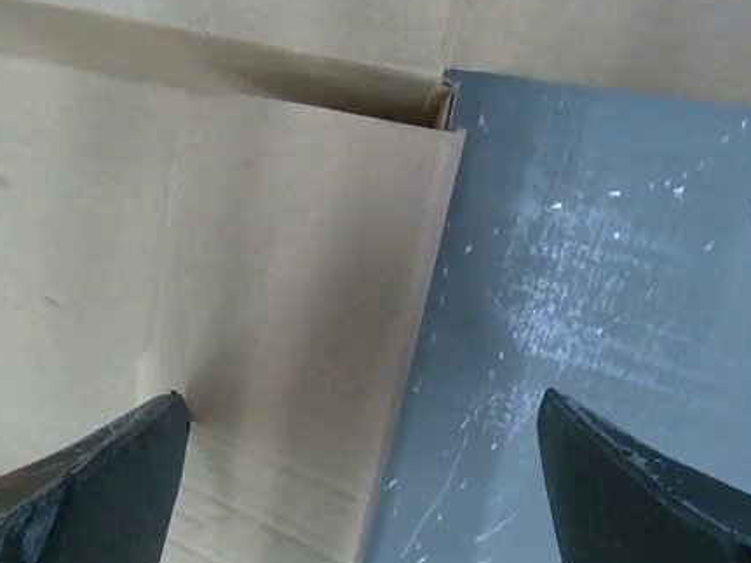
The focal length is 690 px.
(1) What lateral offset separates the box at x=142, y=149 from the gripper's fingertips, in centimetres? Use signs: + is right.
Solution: -6
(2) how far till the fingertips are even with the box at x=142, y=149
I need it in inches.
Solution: 3
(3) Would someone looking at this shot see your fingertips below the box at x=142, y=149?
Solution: yes
